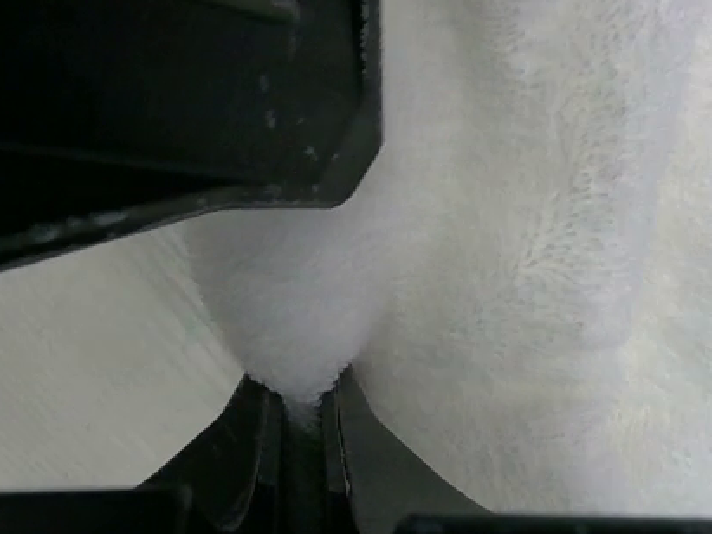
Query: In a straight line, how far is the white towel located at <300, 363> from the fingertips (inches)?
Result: 0.9 inches
